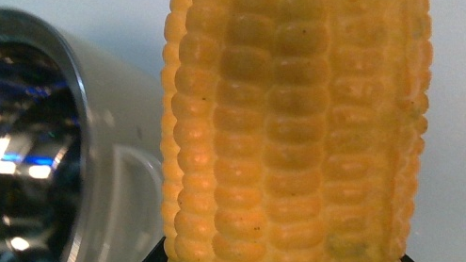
finger-to-corn located at (297, 149) gap: 4.4 centimeters
distance from fingertips to the pot located at (24, 188): 30.1 centimeters
